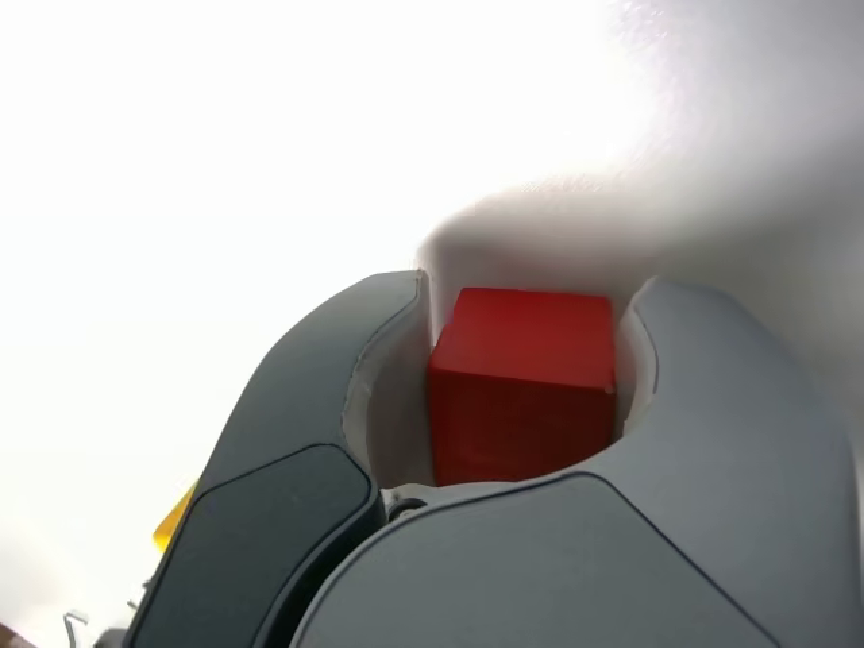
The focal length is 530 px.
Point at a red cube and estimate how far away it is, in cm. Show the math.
Position in the image: (520, 371)
Edges: (427, 388), (613, 383)
Apparent span = √((613 − 427)² + (388 − 383)²) = 186 px
Actual span ≈ 3.9 cm
Distance = focal length × actual span ÷ apparent span = 530 × 3.9 ÷ 186 = 11.1 cm
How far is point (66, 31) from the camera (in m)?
0.151
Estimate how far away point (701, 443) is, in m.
0.066
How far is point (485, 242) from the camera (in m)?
0.149
